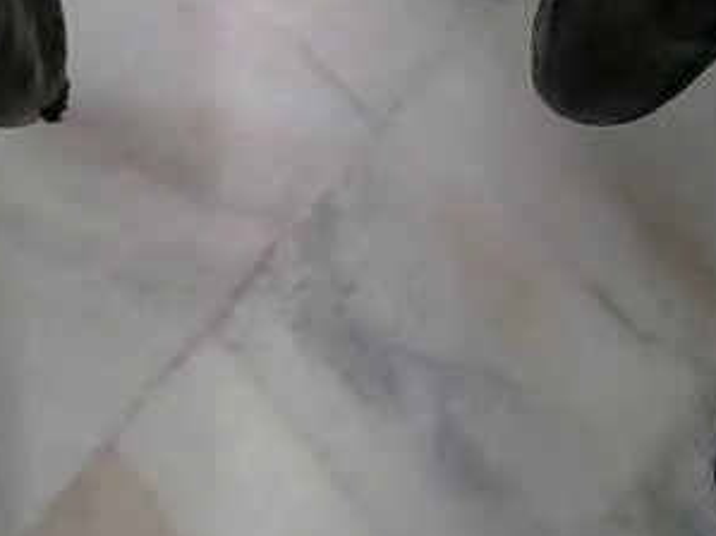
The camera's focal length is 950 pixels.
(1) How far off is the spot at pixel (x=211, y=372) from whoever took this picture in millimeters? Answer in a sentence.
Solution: The range from the camera to the spot at pixel (x=211, y=372) is 674 millimeters.
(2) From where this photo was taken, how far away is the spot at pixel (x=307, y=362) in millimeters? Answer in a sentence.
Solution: The camera sees the spot at pixel (x=307, y=362) at a depth of 670 millimeters.
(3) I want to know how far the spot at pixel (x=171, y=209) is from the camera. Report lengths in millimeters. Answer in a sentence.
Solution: In this image, the depth of the spot at pixel (x=171, y=209) is roughly 662 millimeters.
